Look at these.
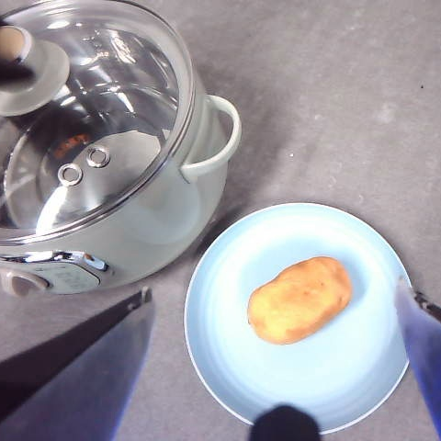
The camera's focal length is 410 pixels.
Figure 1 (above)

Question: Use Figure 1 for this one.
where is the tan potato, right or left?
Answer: right

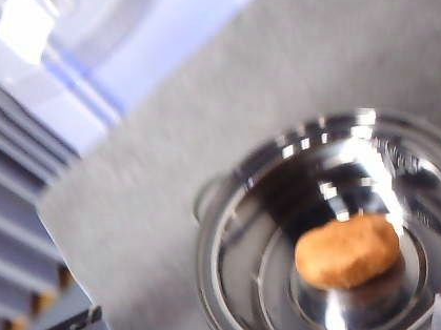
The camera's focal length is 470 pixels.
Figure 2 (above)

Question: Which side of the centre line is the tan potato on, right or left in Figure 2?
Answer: right

